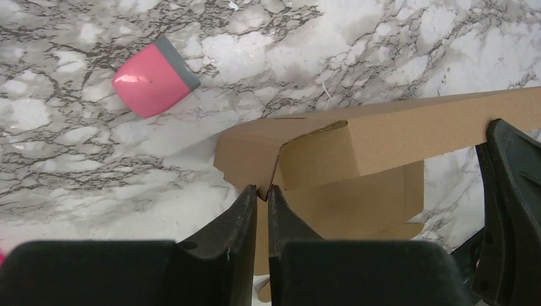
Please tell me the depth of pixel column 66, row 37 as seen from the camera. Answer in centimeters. 19.9 centimeters
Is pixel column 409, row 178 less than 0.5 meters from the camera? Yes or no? yes
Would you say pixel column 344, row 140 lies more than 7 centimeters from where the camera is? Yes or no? yes
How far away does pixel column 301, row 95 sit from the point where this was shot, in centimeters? 28.3 centimeters
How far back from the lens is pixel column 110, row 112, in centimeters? 21.6 centimeters
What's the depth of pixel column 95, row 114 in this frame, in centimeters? 21.2 centimeters
